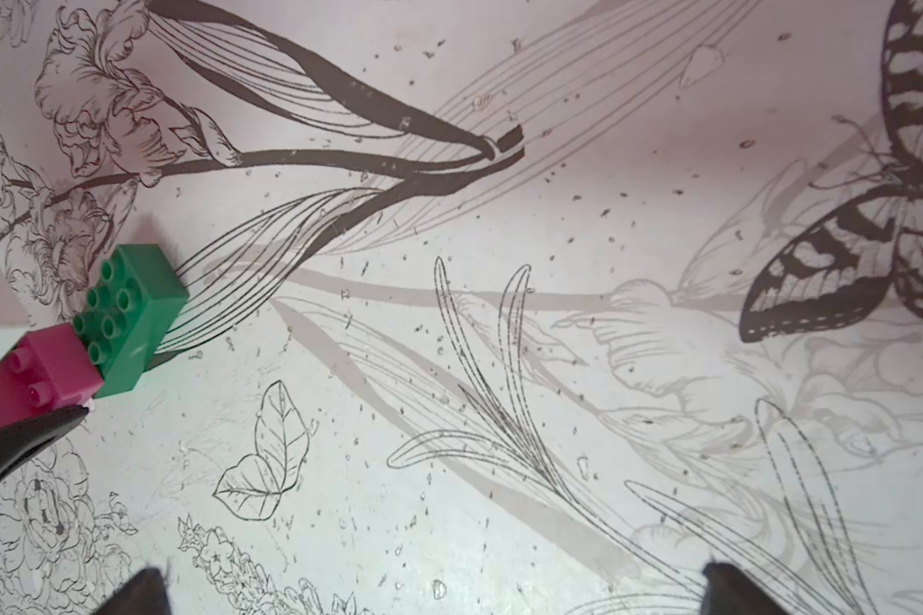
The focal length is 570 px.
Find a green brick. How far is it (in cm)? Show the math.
Pixel: (136, 300)
Opposite edges: (94, 363), (162, 253)
Span in the image = √((162 − 94)² + (363 − 253)²) = 129 px
True span ≈ 5.5 cm
Depth = focal length × true span ÷ span in the image = 570 × 5.5 ÷ 129 = 24.3 cm
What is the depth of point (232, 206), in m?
0.237
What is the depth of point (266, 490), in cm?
23.5
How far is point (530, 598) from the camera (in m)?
0.180
